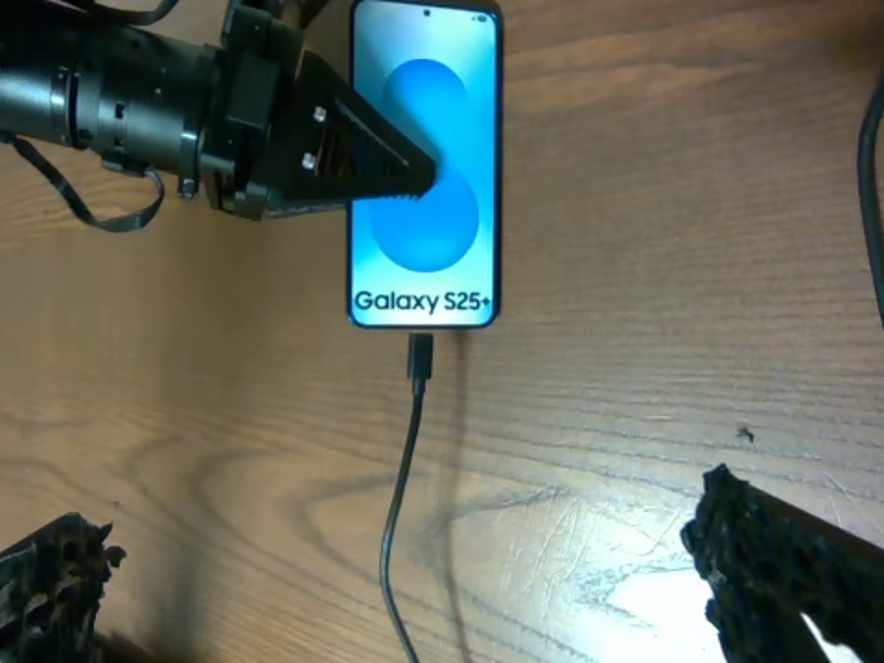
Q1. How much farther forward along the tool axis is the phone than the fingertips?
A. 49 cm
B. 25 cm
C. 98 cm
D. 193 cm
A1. B

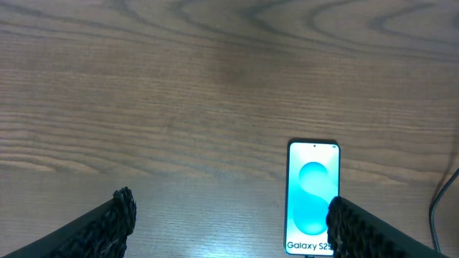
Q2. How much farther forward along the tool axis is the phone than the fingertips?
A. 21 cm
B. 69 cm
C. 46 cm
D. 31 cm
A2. A

